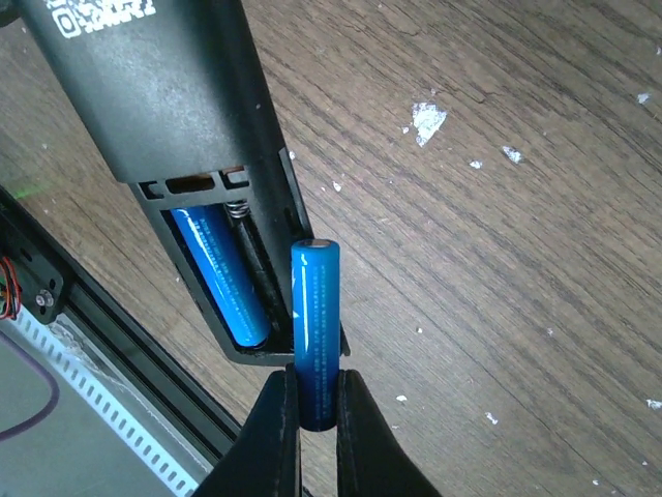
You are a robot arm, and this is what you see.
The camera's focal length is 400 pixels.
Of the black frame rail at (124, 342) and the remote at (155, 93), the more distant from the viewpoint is the black frame rail.
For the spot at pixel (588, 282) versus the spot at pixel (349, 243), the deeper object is the spot at pixel (349, 243).
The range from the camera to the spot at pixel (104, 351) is 35.0 centimetres.
